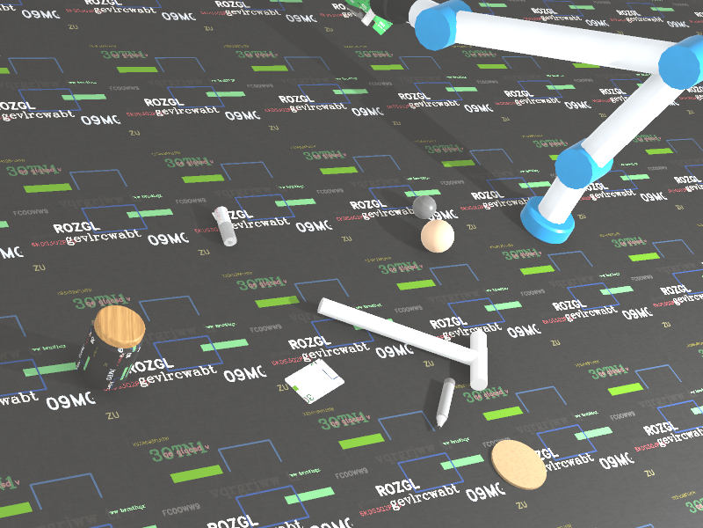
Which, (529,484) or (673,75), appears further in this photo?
(673,75)

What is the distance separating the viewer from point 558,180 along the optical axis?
264.1 cm

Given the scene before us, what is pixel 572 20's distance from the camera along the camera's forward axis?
336.3cm

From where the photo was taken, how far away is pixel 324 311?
229.1 cm

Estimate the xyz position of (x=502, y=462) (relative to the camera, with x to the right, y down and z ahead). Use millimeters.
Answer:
(226, 297, 2220)

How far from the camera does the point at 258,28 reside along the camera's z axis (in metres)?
2.823

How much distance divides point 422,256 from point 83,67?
2.160 ft

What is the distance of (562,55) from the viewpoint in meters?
2.498

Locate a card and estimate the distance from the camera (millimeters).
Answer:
[314,381], 2191 millimeters

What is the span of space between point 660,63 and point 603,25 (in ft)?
3.301

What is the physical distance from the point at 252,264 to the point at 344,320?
170 mm

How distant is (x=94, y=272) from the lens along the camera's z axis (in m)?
2.175

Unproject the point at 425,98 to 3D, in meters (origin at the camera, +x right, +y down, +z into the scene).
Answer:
(0.144, -0.322, 2.879)

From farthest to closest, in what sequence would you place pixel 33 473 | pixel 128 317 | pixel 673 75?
pixel 673 75 > pixel 128 317 > pixel 33 473

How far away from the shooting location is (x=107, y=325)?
196.7 cm

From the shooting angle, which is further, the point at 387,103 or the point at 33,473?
the point at 387,103

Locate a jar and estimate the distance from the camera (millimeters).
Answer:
(111, 347), 1964 millimeters

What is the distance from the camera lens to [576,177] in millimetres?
2597

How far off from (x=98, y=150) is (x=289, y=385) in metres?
0.523
